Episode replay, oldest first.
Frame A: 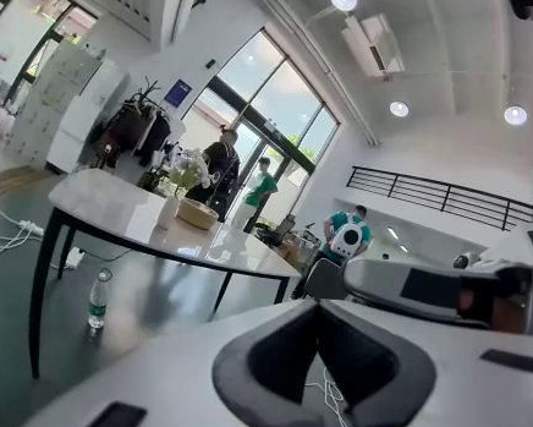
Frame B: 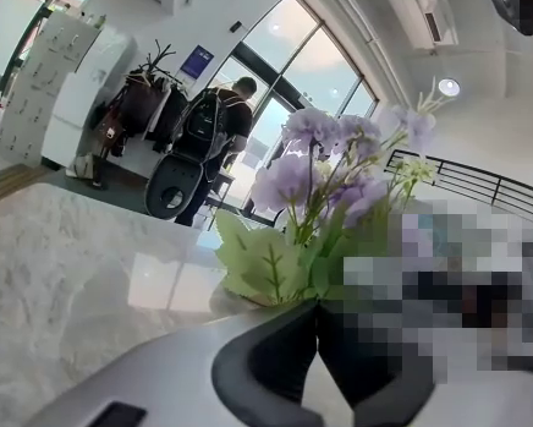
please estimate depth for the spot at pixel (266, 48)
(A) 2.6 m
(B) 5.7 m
A
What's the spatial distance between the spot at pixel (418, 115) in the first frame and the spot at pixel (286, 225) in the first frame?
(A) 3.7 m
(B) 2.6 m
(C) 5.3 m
C
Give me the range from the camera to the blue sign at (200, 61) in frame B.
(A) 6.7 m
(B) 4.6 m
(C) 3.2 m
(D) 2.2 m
D
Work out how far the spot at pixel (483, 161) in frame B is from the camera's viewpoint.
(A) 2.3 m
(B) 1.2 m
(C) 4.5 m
A
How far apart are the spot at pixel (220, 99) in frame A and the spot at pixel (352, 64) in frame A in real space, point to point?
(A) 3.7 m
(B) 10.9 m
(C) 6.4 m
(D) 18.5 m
A
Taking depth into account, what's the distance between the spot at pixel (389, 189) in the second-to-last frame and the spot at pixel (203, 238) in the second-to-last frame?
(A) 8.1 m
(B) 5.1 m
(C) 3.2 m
B
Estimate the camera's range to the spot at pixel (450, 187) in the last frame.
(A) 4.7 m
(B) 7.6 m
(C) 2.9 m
C
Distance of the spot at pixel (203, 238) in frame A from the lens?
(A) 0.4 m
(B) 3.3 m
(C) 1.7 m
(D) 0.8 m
D
